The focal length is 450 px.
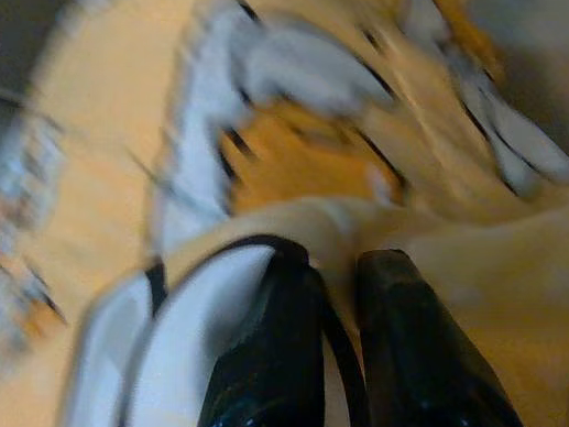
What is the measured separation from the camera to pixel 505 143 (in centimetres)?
35.6

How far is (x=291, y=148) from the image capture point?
272 millimetres

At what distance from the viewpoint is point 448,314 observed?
7.3 centimetres

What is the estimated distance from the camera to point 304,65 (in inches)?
11.89

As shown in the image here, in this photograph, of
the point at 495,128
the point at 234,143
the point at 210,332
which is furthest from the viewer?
the point at 495,128

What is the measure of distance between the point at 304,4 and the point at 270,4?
25 mm

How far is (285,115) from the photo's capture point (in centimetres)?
28.3

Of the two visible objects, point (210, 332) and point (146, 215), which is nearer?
point (210, 332)

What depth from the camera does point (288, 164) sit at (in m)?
0.266

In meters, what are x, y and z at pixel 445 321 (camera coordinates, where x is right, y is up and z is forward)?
(0.026, -0.017, 0.069)

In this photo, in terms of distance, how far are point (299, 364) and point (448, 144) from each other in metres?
0.290

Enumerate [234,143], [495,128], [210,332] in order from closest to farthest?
1. [210,332]
2. [234,143]
3. [495,128]

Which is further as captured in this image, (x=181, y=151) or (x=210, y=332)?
(x=181, y=151)

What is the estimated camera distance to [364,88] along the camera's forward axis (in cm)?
30.9

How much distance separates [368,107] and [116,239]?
0.637 feet

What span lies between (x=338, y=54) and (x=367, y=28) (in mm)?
45

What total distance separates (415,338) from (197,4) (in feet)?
1.096

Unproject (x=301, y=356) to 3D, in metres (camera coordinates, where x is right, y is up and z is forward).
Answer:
(0.002, -0.021, 0.065)

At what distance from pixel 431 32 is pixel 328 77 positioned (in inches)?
6.67

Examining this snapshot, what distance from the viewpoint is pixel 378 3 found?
15.20 inches

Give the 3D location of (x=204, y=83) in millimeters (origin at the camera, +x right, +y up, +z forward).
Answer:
(-53, 87, 302)

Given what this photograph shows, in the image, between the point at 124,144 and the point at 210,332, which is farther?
the point at 124,144

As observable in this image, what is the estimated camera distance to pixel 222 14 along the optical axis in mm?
324
